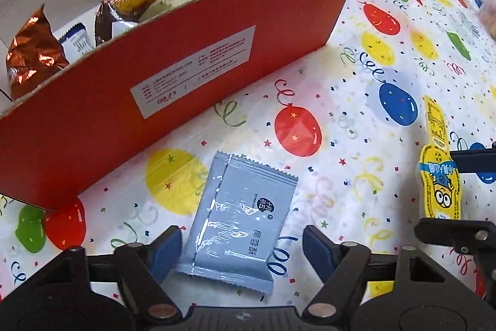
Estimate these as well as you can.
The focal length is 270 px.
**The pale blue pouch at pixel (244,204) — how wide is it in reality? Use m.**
0.053 metres

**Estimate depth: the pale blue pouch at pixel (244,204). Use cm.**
16.9 centimetres

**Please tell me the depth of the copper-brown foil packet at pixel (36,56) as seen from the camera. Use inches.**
6.0 inches

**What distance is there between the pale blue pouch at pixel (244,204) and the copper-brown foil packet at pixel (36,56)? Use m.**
0.193 metres

